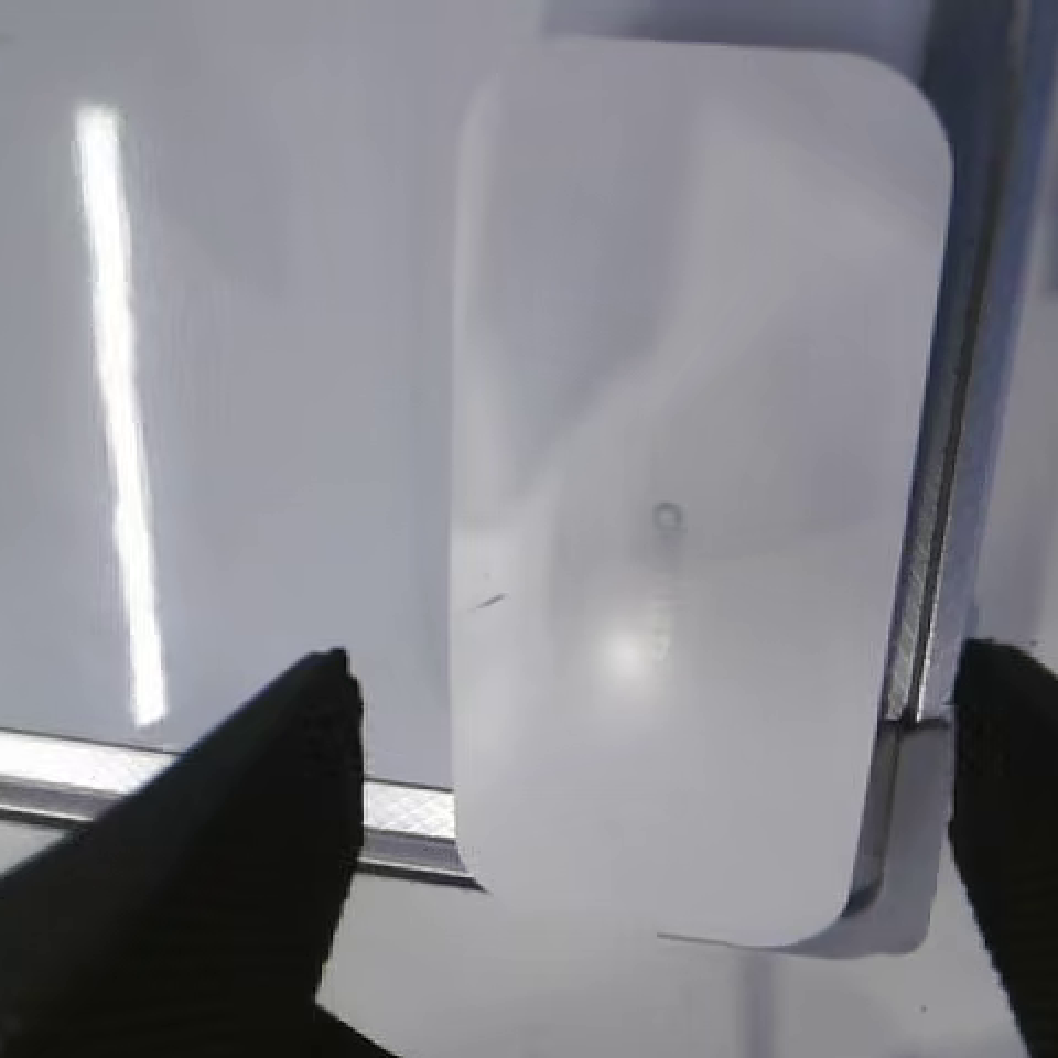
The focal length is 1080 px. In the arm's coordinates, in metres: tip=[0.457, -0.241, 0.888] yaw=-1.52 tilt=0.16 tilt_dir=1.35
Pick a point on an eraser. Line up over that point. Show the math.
Eraser: pixel (691, 486)
Spot straight below the gripper: (678, 604)
Error right in the image: about 0.001 m
Error up in the image: about 0.017 m
Image right, in the arm's axes = (cos(yaw), sin(yaw)) = (cos(-1.52), sin(-1.52)) = (0.051, -0.999)
Image up, in the arm's axes = (-sin(yaw), cos(yaw)) = (0.999, 0.051)
Move = error right * image right + error up * image up = 0.001 * (0.051, -0.999) + 0.017 * (0.999, 0.051) = (0.017, 0.000) m
New position = tip + move = (0.457, -0.241) + (0.017, 0.000) = (0.474, -0.241) m
Length of the move = sqrt(0.017^2 + 0.000^2) = 0.017 m
Lined up before the move (within 0.02 m)? 0.017 < 0.02, so yes
